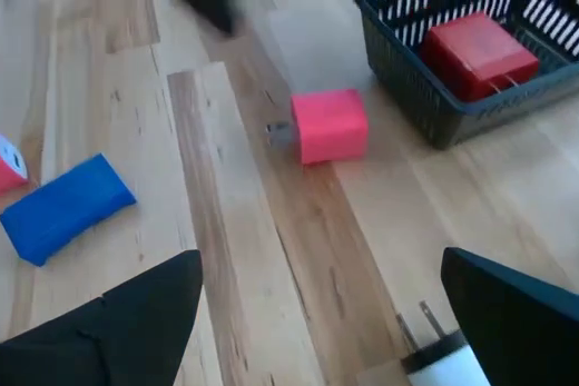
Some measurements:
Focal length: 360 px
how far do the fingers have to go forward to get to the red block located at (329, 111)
108 mm
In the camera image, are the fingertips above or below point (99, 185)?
below
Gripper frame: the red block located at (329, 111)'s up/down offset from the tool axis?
32 mm up
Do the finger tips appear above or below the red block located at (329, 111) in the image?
below
